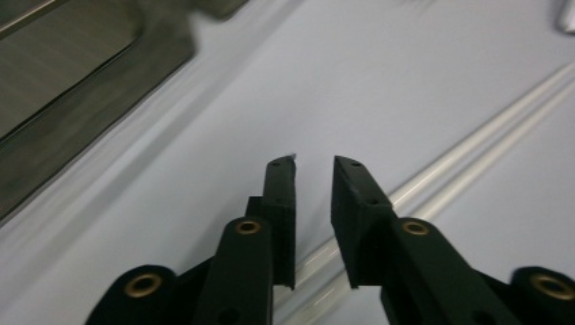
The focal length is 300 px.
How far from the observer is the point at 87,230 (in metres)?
0.131

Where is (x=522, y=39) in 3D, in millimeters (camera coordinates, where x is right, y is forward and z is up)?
(154, 191, 80)

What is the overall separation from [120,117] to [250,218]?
11.9 centimetres

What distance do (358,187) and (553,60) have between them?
0.193 m

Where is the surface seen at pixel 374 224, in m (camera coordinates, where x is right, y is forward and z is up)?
(0.022, 0.075, -0.016)

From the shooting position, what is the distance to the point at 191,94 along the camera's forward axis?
0.165 metres

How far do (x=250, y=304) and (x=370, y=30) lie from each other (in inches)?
7.43

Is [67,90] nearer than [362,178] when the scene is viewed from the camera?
No

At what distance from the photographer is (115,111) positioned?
15.0cm

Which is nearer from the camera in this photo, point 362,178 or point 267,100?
point 362,178

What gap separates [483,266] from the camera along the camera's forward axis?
129 millimetres

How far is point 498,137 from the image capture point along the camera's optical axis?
0.158 meters

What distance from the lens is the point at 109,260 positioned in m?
0.126

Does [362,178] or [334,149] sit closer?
[362,178]

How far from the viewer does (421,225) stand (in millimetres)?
71

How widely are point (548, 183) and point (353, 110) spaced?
105 mm

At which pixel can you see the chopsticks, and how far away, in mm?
(476,142), 157 mm

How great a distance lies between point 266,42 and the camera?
0.184 meters
